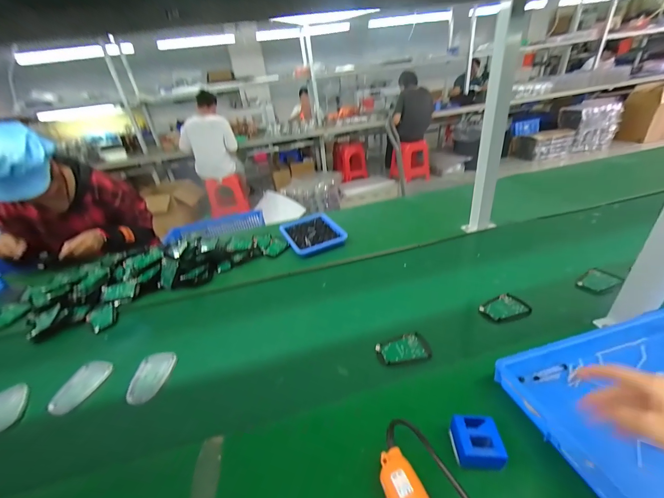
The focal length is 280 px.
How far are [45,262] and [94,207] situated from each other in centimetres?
29.8

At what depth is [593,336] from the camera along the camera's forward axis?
0.472 m

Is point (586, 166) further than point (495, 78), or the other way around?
point (586, 166)

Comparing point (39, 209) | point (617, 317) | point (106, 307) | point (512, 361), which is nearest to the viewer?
point (512, 361)

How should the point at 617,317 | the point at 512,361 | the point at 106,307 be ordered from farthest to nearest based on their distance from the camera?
the point at 106,307, the point at 617,317, the point at 512,361

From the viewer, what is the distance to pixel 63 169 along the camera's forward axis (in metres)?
1.102

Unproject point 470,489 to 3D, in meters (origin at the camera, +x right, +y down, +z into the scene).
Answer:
(0.264, 0.459, 0.537)

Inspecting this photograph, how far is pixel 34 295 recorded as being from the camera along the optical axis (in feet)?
2.591

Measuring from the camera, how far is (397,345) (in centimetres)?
54.2

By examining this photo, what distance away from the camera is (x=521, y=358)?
43.4 centimetres

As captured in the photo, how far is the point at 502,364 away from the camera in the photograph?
432 millimetres

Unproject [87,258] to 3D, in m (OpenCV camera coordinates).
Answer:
(-0.870, 0.033, 1.001)

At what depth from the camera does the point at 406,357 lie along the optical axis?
20.36 inches

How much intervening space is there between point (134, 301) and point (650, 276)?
109.6 centimetres

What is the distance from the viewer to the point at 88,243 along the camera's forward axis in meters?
0.987

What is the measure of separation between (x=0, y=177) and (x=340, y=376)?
1132mm

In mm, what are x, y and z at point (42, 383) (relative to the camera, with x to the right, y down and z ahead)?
(-781, 362, 759)

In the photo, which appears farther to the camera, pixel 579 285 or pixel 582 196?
pixel 582 196

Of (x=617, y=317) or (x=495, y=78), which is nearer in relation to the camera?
(x=617, y=317)

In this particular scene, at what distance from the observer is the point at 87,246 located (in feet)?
3.205

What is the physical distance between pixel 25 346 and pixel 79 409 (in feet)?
1.121

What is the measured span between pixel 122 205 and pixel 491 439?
1.414 metres

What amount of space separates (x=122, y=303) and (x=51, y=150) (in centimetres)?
73.2
